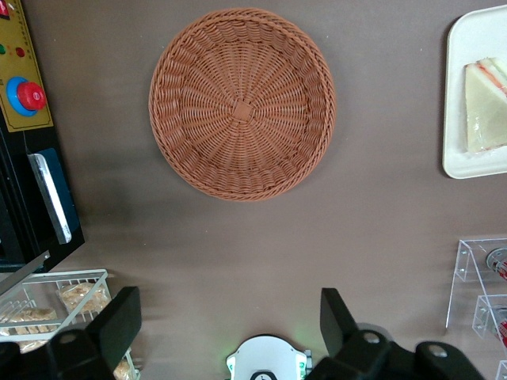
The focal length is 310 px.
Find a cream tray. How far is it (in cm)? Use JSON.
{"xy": [476, 39], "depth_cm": 47.6}
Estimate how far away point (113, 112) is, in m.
0.54
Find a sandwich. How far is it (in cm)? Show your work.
Position in the image: (485, 106)
Edge pixels: (485, 58), (485, 150)
Size in pixels = 150 - 58 = 92 px
Physical size ~ 14.3 cm
Depth = focal length * physical size / size in pixels = 310 * 14.3 / 92 = 48.2 cm
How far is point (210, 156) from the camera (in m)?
0.55
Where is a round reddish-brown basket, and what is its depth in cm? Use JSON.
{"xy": [242, 103], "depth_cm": 51.2}
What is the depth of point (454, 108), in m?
0.51
